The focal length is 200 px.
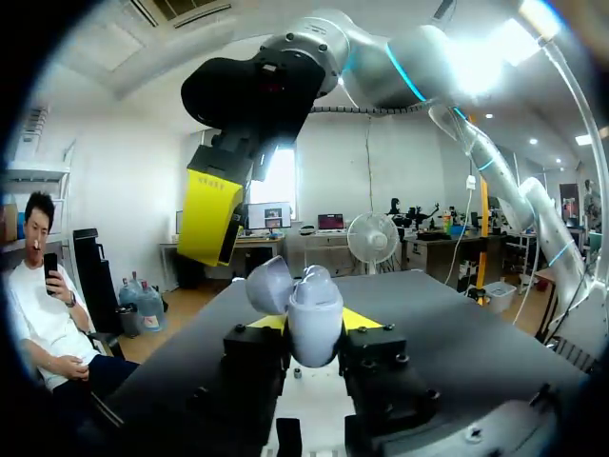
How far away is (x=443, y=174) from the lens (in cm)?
262.1

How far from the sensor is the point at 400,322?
0.345 m

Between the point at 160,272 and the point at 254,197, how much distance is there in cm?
181.7

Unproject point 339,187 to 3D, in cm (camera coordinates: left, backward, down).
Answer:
(-36.6, -278.9, -65.3)

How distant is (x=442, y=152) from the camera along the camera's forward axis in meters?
2.580

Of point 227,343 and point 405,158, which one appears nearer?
point 227,343

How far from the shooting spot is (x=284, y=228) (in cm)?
257.0

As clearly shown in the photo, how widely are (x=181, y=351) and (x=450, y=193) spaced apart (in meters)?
3.508

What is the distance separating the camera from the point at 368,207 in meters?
2.796

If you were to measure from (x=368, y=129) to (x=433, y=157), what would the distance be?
1133 mm

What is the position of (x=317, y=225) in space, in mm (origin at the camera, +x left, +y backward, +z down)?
(-54, -2821, -109)

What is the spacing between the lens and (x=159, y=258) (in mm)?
2154

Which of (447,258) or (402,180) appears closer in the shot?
(447,258)

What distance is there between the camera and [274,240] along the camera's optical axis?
2156 mm

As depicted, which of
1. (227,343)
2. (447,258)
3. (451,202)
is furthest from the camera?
(451,202)

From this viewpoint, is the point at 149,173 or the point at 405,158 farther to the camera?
the point at 405,158

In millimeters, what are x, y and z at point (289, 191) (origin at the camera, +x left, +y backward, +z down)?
(346, -2866, -598)

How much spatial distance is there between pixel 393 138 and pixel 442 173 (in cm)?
96.9

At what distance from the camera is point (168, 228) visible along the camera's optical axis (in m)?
2.410

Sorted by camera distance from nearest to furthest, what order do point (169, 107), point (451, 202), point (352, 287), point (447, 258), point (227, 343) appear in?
point (227, 343), point (352, 287), point (447, 258), point (169, 107), point (451, 202)

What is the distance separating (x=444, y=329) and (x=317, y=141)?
2906 mm

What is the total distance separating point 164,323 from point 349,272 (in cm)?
225.0

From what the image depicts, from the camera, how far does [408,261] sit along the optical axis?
1.676 m
